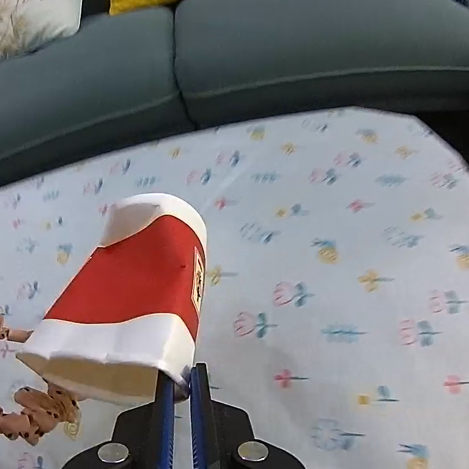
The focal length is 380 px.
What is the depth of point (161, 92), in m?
0.63
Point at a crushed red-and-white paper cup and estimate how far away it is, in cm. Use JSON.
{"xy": [125, 319], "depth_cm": 12.8}
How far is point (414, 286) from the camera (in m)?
0.20
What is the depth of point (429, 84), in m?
0.56
